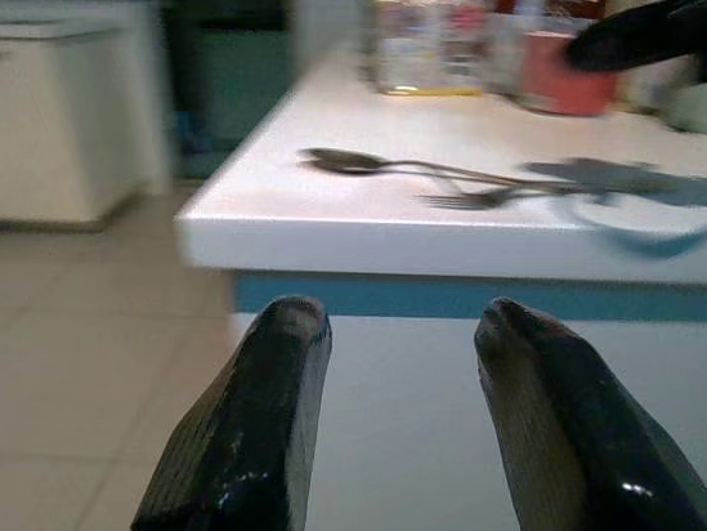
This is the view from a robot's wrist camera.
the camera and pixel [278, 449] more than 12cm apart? No.
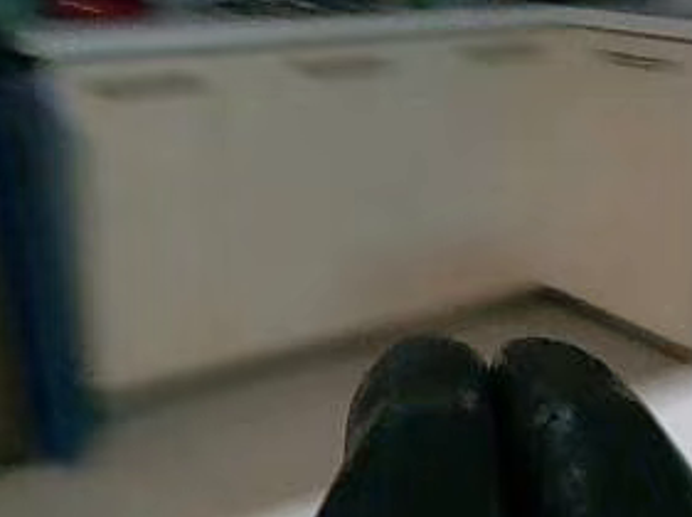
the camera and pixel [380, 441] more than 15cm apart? No.
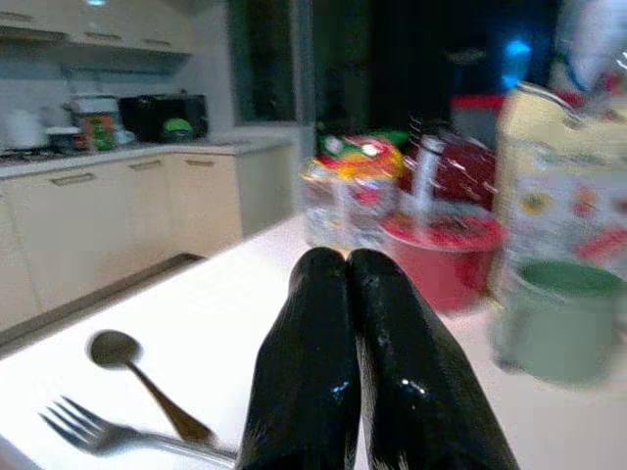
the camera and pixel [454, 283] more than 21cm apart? Yes.
